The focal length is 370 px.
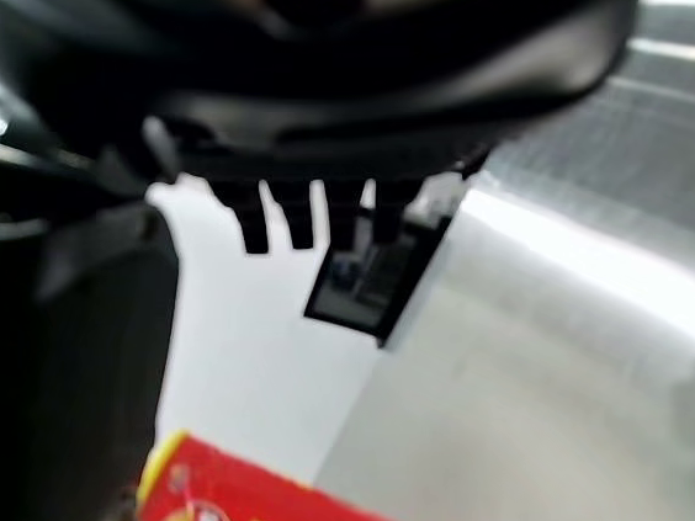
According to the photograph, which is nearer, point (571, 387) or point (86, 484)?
point (86, 484)

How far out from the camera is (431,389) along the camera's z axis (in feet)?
1.291

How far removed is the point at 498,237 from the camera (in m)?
0.359

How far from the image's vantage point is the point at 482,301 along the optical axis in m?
0.344

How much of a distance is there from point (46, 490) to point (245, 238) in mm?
89

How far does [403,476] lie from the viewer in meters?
0.393

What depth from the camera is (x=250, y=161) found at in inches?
2.66

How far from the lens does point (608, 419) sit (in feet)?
0.611

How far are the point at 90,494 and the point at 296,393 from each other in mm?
1032

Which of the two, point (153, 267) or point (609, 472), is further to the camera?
point (609, 472)

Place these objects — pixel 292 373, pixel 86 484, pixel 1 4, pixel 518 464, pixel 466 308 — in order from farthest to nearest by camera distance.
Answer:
pixel 292 373 → pixel 466 308 → pixel 518 464 → pixel 86 484 → pixel 1 4

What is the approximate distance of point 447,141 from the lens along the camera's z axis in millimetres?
62

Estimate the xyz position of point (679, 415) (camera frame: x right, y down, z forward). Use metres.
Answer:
(0.142, 0.067, 0.161)

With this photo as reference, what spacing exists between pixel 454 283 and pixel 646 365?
0.840 ft

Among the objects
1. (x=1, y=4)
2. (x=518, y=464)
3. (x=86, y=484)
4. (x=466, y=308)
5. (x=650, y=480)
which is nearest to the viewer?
(x=1, y=4)

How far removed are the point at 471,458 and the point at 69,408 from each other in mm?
282

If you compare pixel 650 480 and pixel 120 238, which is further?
pixel 650 480

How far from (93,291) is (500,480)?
262 mm

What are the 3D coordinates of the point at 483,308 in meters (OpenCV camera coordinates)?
(0.121, 0.043, 0.336)

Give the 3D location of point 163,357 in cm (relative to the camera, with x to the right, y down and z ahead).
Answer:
(-3.9, 2.0, 7.5)

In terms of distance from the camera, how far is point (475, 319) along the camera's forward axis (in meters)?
0.345

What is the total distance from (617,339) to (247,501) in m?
0.222

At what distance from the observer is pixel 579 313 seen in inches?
8.95
